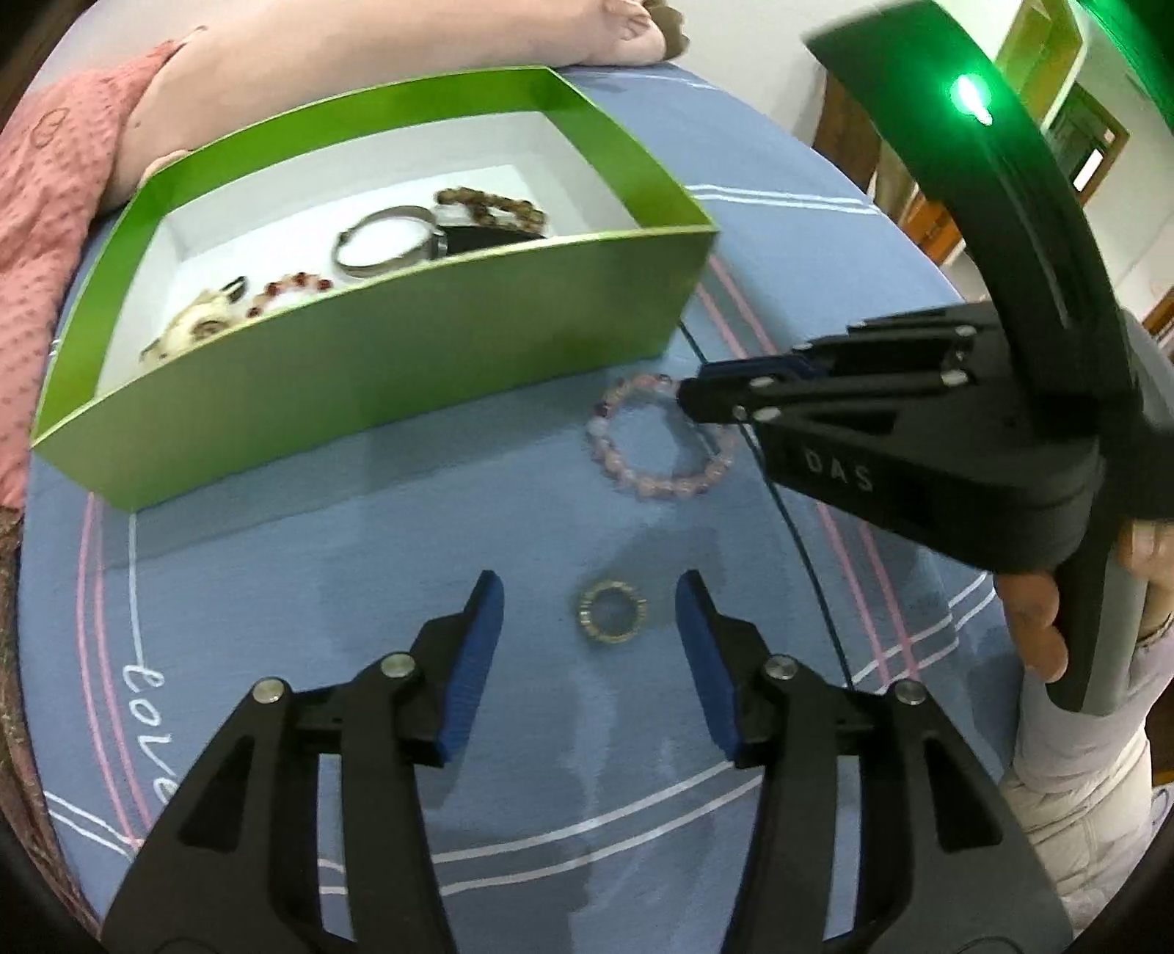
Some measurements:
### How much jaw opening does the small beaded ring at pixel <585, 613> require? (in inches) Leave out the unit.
0.9

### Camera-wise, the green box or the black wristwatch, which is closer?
green box

